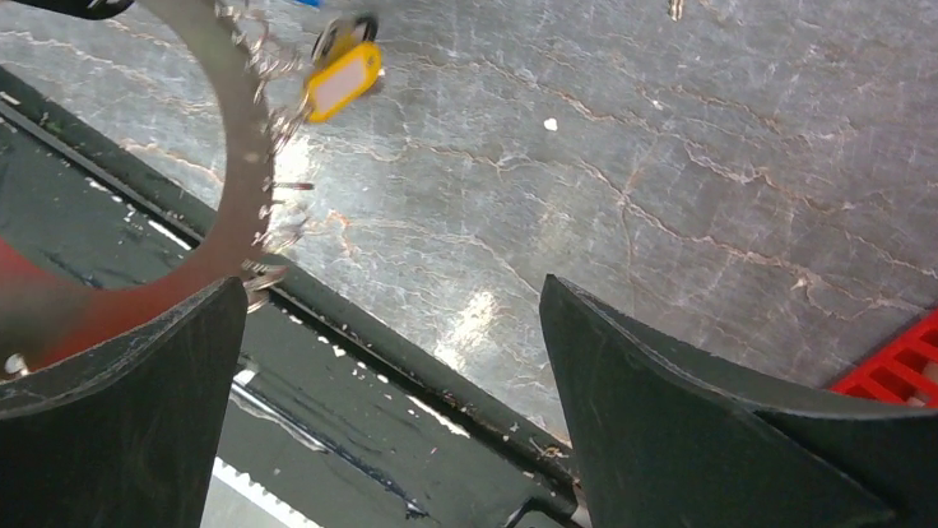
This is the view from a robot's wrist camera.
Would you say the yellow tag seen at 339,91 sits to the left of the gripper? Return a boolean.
true
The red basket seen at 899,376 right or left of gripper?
right
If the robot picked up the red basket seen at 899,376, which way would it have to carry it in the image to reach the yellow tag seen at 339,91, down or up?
up
